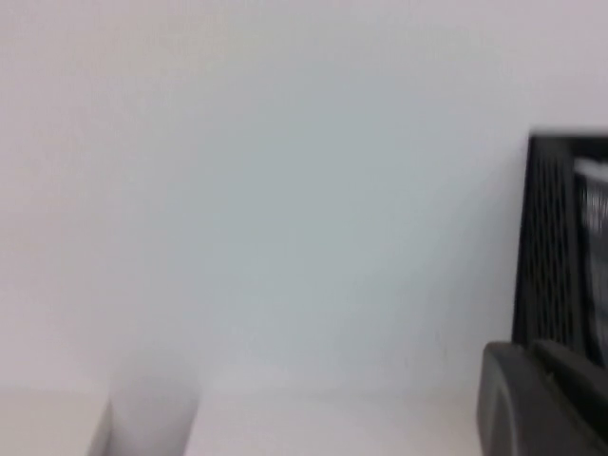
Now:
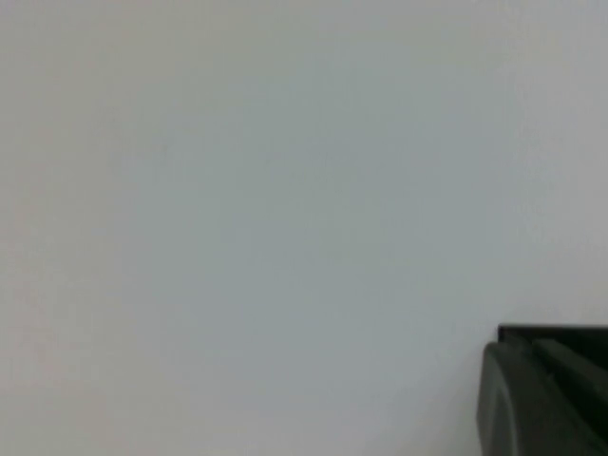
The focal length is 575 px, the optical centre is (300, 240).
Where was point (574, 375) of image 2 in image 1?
on the gripper
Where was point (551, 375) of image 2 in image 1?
on the gripper
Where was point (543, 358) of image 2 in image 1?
on the gripper
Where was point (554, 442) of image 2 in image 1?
on the gripper
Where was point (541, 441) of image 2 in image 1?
on the gripper
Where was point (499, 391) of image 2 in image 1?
on the gripper
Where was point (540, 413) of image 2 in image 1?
on the gripper
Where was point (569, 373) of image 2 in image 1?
on the gripper
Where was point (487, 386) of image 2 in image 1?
on the gripper
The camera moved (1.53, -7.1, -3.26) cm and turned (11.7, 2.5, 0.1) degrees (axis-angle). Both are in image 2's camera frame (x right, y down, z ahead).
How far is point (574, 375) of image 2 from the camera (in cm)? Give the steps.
Match in image 1: it moves with the camera, so can't triangulate
Depth ~ 9.5 cm
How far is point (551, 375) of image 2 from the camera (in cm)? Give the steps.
Match in image 1: it moves with the camera, so can't triangulate
Depth ~ 9.7 cm
